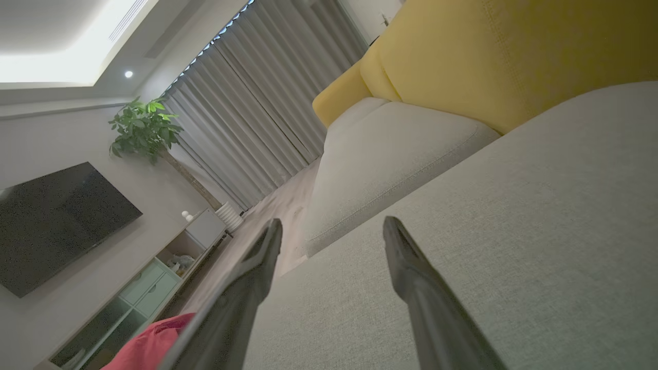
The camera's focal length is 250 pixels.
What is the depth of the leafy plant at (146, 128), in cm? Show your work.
Actual size ~ 70.9 cm
Opposite edges: (117, 155), (163, 113)
Apparent size = sqrt((163 - 117)**2 + (155 - 113)**2) = 62 px
Depth = focal length * actual size / apparent size = 250 * 70.9 / 62 = 285.9 cm
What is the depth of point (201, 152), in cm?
380.6
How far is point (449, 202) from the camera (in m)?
0.340
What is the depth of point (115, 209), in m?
2.383
